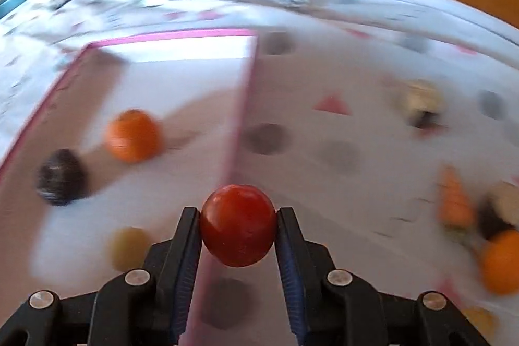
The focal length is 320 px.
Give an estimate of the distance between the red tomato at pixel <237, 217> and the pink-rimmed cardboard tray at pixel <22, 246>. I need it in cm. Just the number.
19.1
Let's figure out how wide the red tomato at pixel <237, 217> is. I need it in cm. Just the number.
2.7
